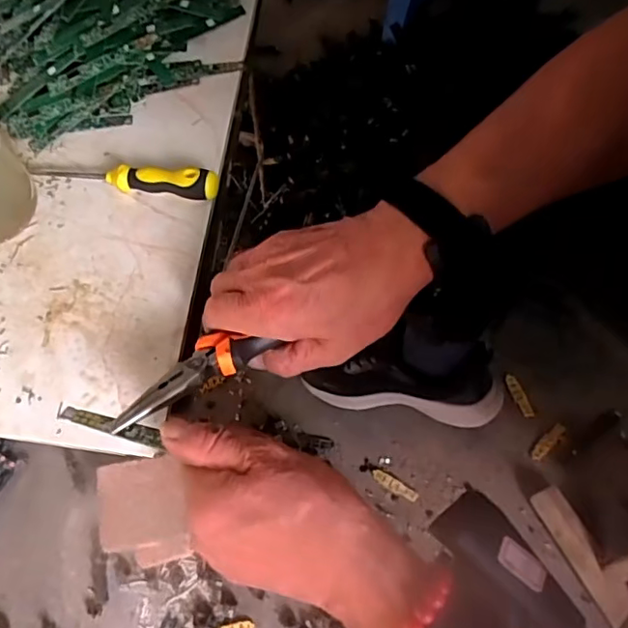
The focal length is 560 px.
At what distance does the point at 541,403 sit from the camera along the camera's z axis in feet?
2.59

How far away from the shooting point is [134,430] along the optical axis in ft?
0.97

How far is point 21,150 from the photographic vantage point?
428mm

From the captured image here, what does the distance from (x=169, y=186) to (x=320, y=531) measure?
0.857ft

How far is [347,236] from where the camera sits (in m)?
0.32

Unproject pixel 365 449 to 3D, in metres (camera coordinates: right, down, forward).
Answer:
(0.064, 0.179, 0.763)

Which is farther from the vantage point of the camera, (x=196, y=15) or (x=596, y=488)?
(x=596, y=488)

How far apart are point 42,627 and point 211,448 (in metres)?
0.58

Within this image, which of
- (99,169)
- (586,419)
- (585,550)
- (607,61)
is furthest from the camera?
(586,419)

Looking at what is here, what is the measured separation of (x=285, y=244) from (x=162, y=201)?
5.05 inches

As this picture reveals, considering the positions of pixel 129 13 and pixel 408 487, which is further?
pixel 408 487

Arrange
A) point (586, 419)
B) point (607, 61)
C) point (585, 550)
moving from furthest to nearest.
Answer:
point (586, 419)
point (585, 550)
point (607, 61)

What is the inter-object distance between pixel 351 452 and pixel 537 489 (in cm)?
22.6

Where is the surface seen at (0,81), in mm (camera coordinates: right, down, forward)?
(-272, -202, 455)

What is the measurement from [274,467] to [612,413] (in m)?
0.64

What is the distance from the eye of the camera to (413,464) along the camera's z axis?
754 millimetres

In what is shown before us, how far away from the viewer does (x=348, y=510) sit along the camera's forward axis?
25.9 cm

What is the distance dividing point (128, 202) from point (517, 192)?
0.864 feet

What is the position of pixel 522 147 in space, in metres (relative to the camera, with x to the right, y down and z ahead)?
(0.105, -0.086, 0.307)

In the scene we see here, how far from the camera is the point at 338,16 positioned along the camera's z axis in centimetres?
100.9

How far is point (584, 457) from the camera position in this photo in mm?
753

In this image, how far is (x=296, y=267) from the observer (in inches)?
12.50
